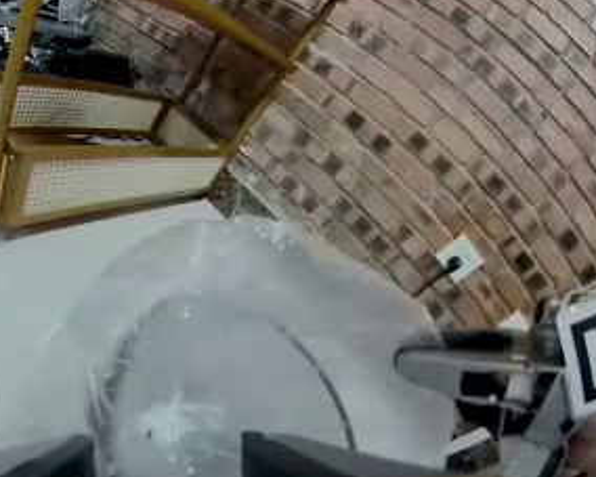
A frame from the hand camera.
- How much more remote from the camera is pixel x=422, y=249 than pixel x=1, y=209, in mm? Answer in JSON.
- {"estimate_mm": 515}
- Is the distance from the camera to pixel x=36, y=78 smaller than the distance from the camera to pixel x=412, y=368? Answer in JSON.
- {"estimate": false}
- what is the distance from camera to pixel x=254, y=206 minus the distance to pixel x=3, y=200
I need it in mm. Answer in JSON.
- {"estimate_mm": 615}
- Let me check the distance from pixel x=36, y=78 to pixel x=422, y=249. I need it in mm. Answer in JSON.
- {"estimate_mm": 959}
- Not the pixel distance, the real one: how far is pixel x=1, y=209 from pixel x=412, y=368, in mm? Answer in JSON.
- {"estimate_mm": 546}
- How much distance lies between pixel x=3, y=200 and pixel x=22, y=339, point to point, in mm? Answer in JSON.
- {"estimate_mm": 212}
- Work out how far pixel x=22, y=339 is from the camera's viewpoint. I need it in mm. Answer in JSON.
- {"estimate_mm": 298}
